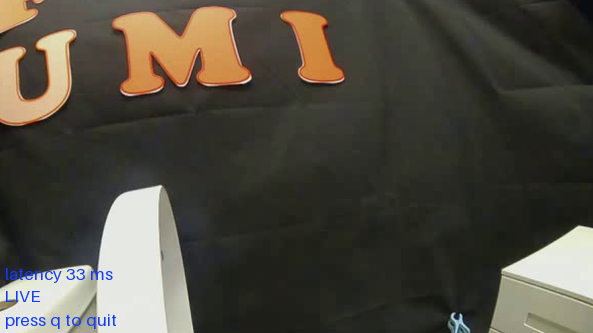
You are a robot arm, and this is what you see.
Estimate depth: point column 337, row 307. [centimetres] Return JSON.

{"value_cm": 98.5}

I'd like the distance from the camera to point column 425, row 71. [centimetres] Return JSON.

{"value_cm": 123.2}

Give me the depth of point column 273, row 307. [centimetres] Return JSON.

{"value_cm": 91.9}

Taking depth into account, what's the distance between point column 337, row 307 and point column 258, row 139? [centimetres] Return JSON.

{"value_cm": 64.6}

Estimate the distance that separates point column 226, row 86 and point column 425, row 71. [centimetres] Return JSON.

{"value_cm": 81.3}

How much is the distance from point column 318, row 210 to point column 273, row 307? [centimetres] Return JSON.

{"value_cm": 36.2}

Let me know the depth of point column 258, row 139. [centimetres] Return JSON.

{"value_cm": 94.9}

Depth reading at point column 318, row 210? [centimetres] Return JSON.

{"value_cm": 99.0}

